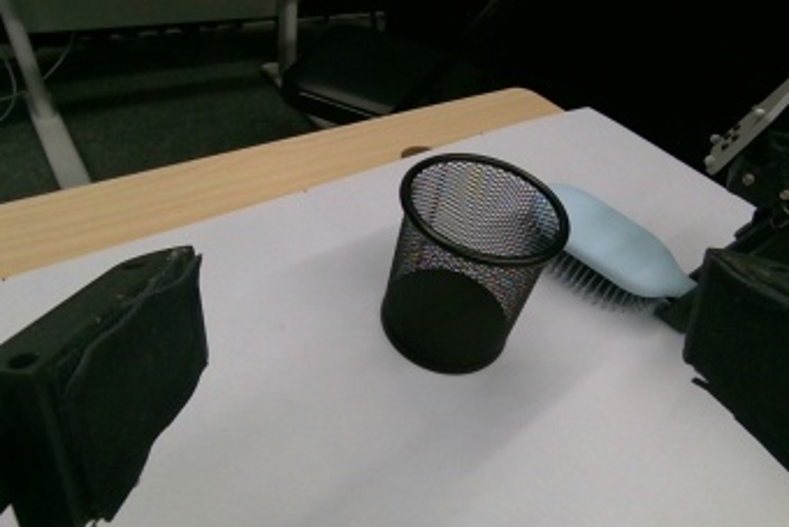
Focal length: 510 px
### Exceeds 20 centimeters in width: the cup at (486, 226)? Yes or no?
no

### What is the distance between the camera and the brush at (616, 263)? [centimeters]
34.2 centimeters from the camera.

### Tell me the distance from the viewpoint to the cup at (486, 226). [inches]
It's 12.2 inches away.

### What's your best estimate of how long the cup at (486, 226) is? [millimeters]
About 126 millimeters, I think.

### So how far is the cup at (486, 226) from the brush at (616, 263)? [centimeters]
10.1 centimeters

